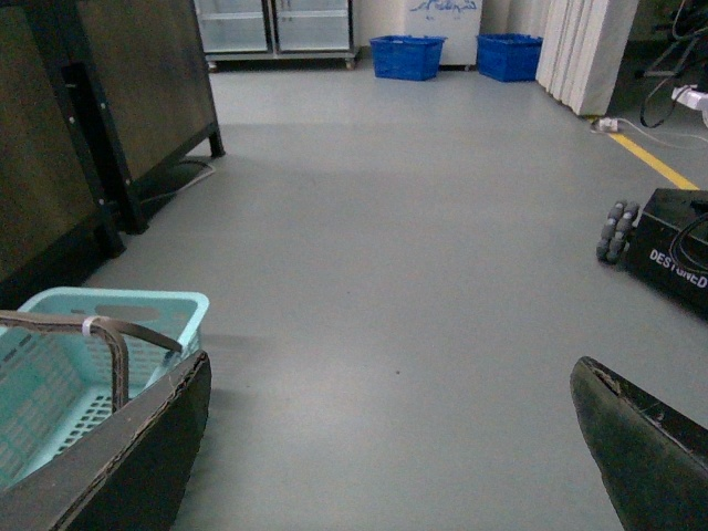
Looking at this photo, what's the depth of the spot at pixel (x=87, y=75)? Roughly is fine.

101 cm.

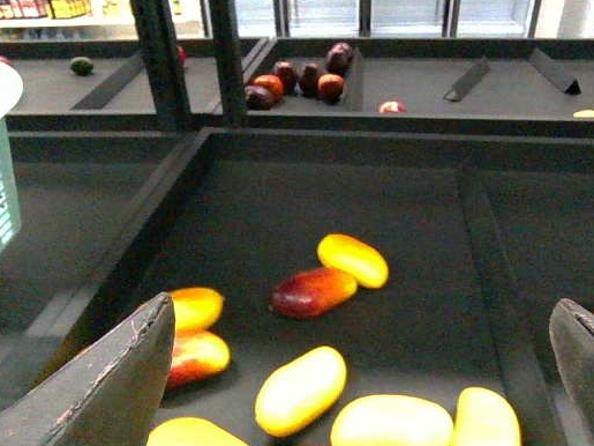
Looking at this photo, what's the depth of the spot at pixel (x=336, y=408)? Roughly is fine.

53 cm.

